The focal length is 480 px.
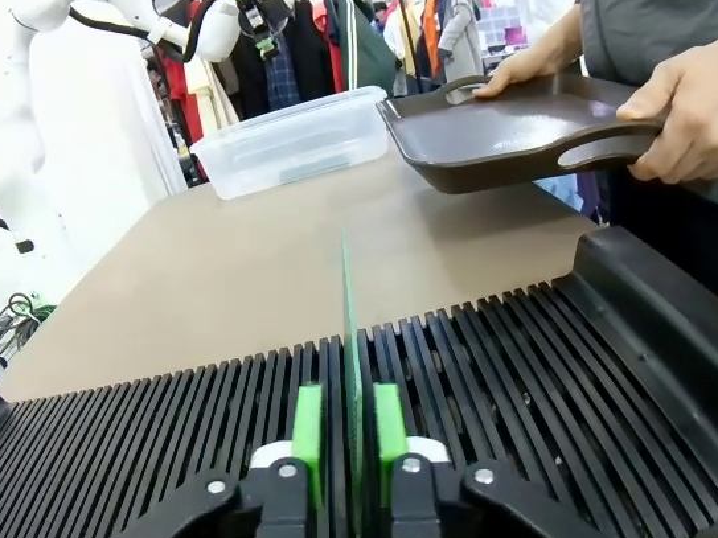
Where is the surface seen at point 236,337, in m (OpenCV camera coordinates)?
(-0.091, 0.051, 0.345)

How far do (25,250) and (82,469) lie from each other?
792 mm

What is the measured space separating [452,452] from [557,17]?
7.707 ft

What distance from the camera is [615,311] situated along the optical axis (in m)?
0.225

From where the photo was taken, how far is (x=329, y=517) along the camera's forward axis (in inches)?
6.25

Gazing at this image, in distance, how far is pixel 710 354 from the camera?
0.153 m

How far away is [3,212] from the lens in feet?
2.454

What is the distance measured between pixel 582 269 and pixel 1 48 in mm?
980

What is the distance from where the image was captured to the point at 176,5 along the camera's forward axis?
1761 millimetres

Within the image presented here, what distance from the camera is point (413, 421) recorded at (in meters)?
0.205

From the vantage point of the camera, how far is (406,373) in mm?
244

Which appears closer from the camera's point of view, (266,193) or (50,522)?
(50,522)

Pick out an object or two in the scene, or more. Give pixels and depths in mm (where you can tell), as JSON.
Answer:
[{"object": "rack", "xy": [474, 376], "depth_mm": 227}, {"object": "PCB", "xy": [351, 336]}]

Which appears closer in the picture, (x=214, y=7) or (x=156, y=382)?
(x=156, y=382)

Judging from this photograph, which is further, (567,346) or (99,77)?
(99,77)

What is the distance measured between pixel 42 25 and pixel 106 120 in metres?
1.105

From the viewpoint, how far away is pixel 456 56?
9.750 ft

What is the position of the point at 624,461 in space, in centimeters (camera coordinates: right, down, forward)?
(10.3, 7.3, 15.4)
